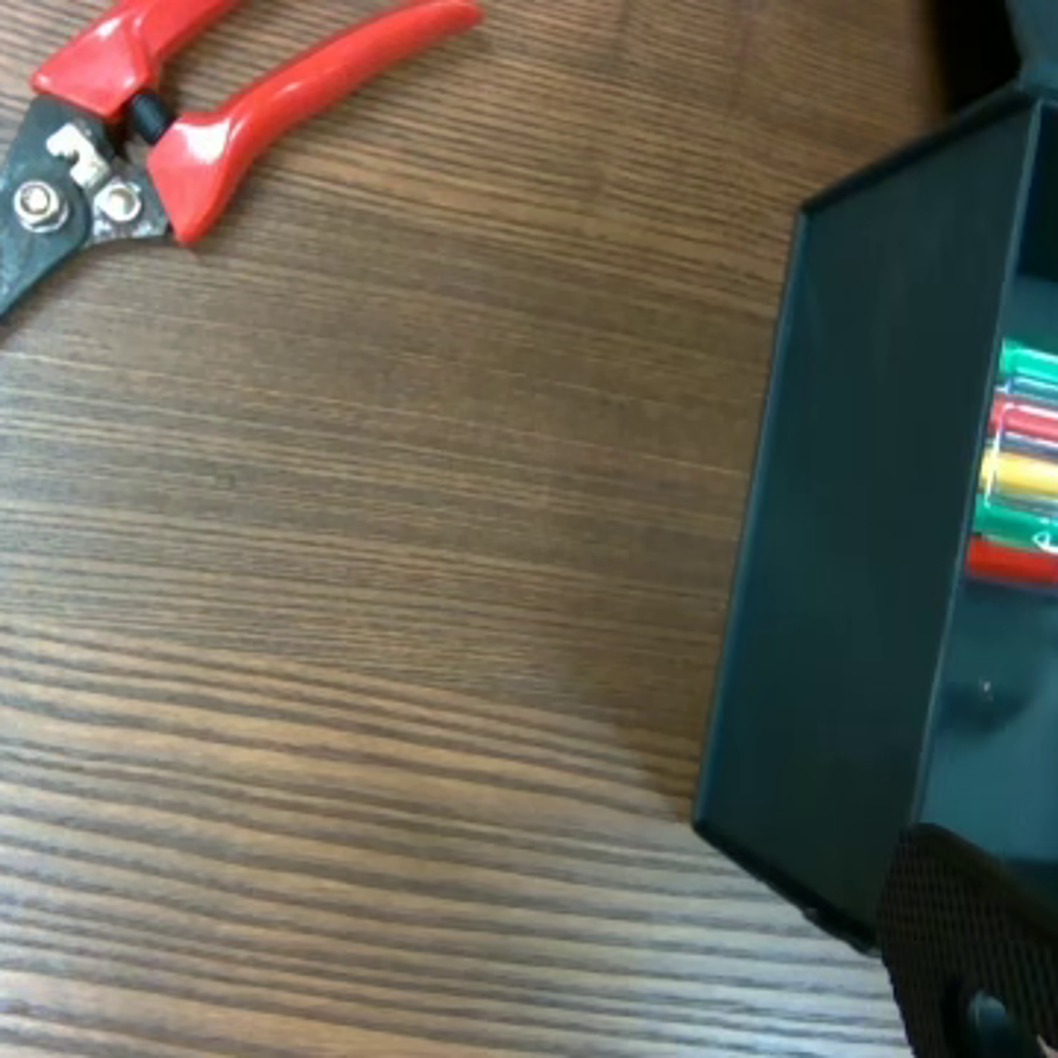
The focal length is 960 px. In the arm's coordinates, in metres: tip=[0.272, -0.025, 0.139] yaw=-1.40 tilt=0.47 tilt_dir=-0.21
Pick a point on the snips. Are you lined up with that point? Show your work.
Snips: pixel (163, 148)
Where the gripper would land: (325, 647)
Gap right in the picture ≈ -0.040 m
Gap up in the picture ≈ 0.120 m
Picture right, in the arm's axes = (cos(yaw), sin(yaw)) = (cos(-1.40), sin(-1.40)) = (0.170, -0.985)
Picture up, in the arm's axes = (-sin(yaw), cos(yaw)) = (0.985, 0.170)
Move = gap right * picture right + gap up * picture up = -0.040 * (0.170, -0.985) + 0.120 * (0.985, 0.170) = (0.111, 0.060) m
Goal = tip + move = (0.272, -0.025) + (0.111, 0.060) = (0.383, 0.035) m
Length of the move = sqrt(0.111^2 + 0.060^2) = 0.126 m
Lined up (within 0.02 m)? 0.126 >= 0.02, so no
